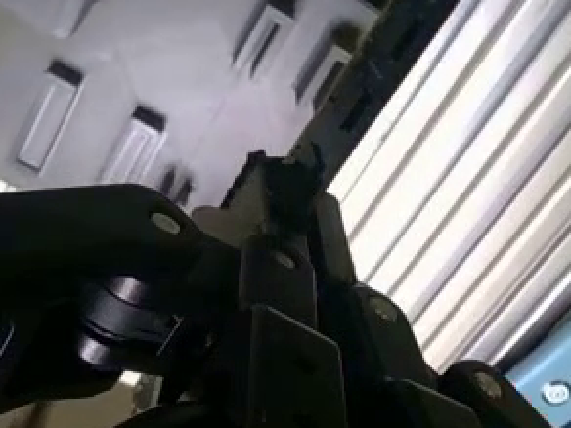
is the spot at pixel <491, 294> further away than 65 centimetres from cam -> no
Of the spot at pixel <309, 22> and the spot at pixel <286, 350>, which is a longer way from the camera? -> The spot at pixel <309, 22> is deeper.
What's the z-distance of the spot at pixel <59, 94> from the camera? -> About 38.8 centimetres.
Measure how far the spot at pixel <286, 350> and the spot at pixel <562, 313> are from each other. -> Best guess: 40.4 centimetres.
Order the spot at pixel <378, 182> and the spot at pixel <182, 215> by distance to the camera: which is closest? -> That's the spot at pixel <182, 215>.
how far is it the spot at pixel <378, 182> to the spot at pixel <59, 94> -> 17.3 centimetres
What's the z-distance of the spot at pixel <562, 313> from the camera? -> The depth is 45.9 centimetres.
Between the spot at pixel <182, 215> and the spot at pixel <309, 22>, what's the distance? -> Roughly 28.0 centimetres.
